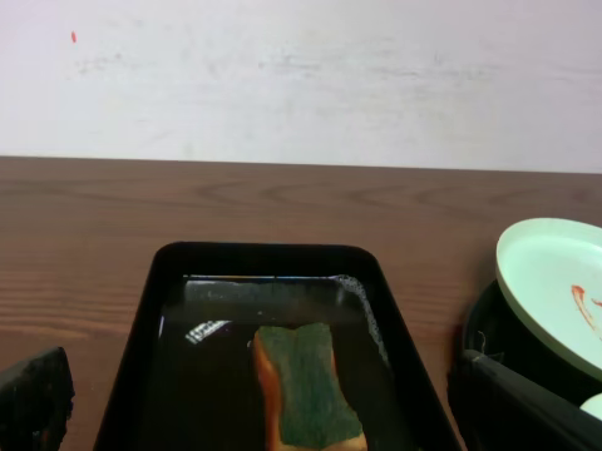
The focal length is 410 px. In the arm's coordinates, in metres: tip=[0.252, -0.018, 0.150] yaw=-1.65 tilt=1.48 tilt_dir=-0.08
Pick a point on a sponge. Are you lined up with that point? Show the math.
Sponge: pixel (307, 381)
Going straight down, the gripper lands: below the picture
Gap right in the picture ≈ 0.037 m
Gap up in the picture ≈ 0.100 m
Picture right, in the arm's axes = (cos(yaw), sin(yaw)) = (cos(-1.65), sin(-1.65)) = (-0.079, -0.997)
Picture up, in the arm's axes = (-sin(yaw), cos(yaw)) = (0.997, -0.079)
Move = gap right · picture right + gap up · picture up = 0.037 · (-0.079, -0.997) + 0.100 · (0.997, -0.079) = (0.097, -0.045) m
New position = tip + move = (0.252, -0.018) + (0.097, -0.045) = (0.349, -0.063) m
Distance to move = √(0.097² + (-0.045)²) = 0.107 m
Lined up (within 0.02 m)? 0.107 ≥ 0.02, so no
